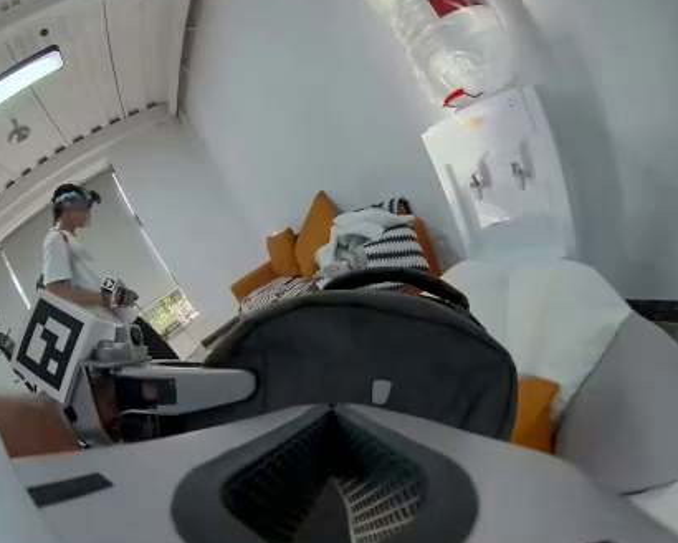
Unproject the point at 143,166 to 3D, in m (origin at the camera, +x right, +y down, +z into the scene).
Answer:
(-2.225, -1.209, 2.312)

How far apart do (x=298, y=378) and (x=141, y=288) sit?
10.174ft

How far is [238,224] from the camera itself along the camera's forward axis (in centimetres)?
282.2

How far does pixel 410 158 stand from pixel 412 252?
39.7cm

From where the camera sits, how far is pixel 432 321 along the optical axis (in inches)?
7.90

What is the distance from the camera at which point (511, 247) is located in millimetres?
582

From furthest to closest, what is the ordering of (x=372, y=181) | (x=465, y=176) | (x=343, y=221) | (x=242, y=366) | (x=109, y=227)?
(x=109, y=227) > (x=372, y=181) > (x=343, y=221) > (x=465, y=176) > (x=242, y=366)

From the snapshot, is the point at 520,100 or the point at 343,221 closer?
the point at 520,100

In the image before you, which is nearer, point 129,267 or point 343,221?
point 343,221

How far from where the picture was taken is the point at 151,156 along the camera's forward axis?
234.7cm

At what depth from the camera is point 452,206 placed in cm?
63.5

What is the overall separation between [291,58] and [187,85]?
185.1 cm

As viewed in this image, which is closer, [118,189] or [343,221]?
[343,221]

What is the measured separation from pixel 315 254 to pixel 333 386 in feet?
4.017

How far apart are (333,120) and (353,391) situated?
128.1cm

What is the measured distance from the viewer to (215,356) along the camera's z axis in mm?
182

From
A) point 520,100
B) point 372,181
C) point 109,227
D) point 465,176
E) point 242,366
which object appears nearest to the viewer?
point 242,366

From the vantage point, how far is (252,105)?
59.69 inches

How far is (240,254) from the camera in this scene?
283.1cm

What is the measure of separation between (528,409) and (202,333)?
119.30 inches

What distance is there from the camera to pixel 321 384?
0.188 m

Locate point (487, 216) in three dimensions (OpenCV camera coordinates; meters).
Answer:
(0.388, -0.147, 0.597)

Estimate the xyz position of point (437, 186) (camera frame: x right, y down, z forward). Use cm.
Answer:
(40.0, -34.8, 95.7)
